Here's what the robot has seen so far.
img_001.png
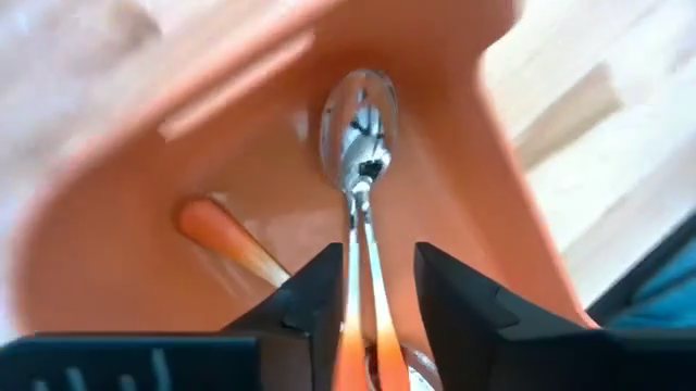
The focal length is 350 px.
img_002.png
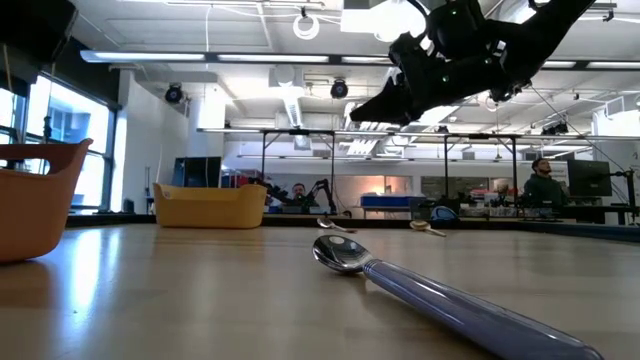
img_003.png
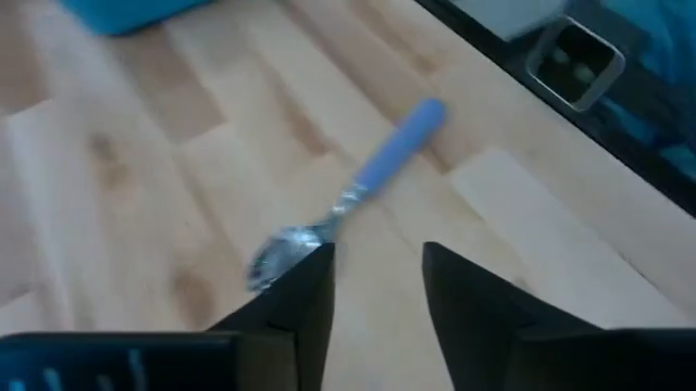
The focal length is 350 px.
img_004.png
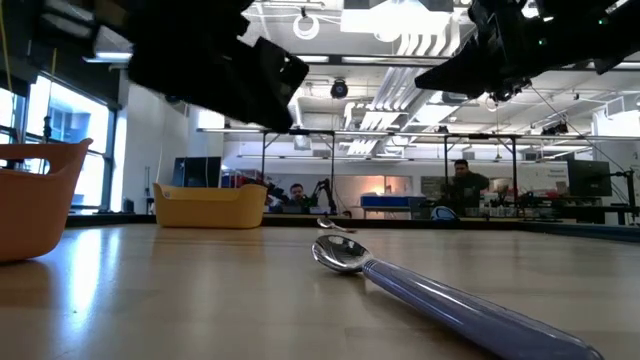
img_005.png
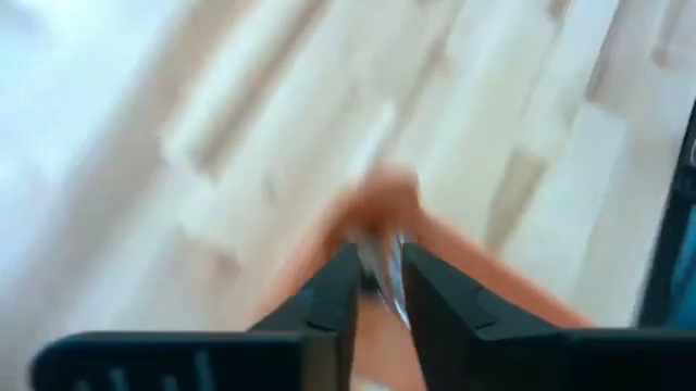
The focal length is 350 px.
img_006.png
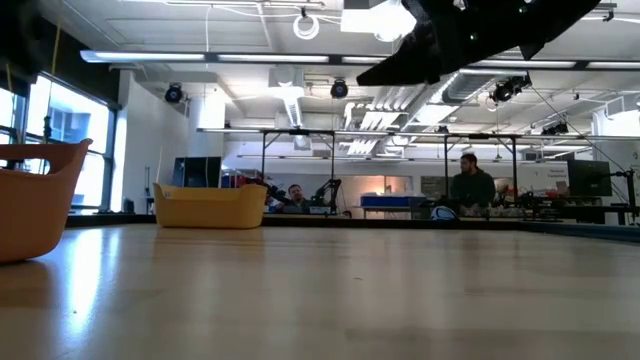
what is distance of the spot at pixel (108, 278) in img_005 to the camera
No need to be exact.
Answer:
210mm
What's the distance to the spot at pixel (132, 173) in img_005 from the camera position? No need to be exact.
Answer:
222mm
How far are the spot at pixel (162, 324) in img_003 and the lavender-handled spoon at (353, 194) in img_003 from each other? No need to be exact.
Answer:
123mm
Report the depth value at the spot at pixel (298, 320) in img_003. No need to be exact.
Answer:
60mm
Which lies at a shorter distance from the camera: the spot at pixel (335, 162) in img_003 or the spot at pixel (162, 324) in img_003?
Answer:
The spot at pixel (162, 324) in img_003
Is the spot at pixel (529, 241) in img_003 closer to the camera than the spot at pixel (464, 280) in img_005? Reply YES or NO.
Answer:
NO
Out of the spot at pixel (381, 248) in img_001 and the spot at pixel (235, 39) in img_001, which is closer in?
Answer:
The spot at pixel (235, 39) in img_001
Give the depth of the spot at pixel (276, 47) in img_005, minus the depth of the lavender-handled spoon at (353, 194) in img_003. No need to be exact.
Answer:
46mm
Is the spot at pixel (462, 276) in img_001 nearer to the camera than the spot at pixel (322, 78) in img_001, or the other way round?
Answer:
The spot at pixel (462, 276) in img_001
